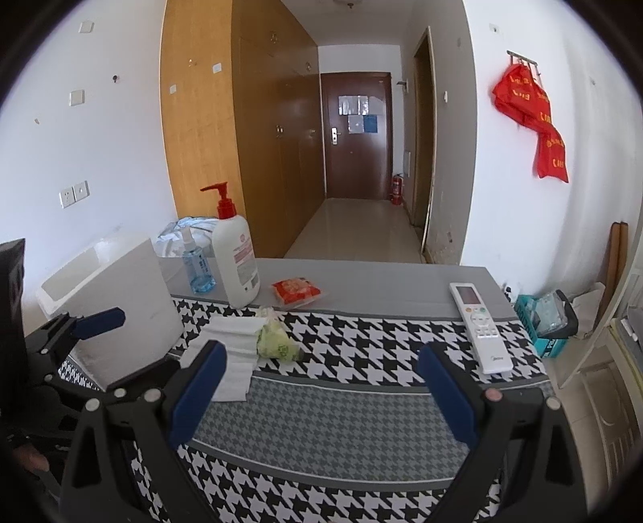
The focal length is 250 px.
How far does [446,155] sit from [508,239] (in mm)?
688

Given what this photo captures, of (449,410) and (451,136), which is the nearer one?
(449,410)

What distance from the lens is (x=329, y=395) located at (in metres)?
0.25

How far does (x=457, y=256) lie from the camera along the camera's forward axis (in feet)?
4.12

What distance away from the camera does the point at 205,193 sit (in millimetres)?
1411

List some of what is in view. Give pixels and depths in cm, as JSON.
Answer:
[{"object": "cloth", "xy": [233, 354], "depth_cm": 30.1}, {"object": "box", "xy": [137, 288], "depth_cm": 24.7}, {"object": "white remote", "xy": [480, 326], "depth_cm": 28.9}]

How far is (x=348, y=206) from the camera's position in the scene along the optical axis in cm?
336.8

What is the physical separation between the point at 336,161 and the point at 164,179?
2720 mm

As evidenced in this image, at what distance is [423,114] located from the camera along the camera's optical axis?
1.98m

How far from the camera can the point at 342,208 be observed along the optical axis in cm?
334.2

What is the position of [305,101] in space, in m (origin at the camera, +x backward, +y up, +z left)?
(-2.319, 1.976, 0.192)

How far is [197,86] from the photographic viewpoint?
3.357ft

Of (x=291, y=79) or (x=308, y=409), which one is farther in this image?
(x=291, y=79)

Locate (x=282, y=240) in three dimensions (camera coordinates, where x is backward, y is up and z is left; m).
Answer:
(-2.121, 0.291, 0.342)

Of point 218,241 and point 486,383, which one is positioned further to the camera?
point 218,241

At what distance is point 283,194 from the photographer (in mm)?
2053

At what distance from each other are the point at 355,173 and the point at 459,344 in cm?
362.5

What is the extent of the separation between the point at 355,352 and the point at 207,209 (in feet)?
4.95
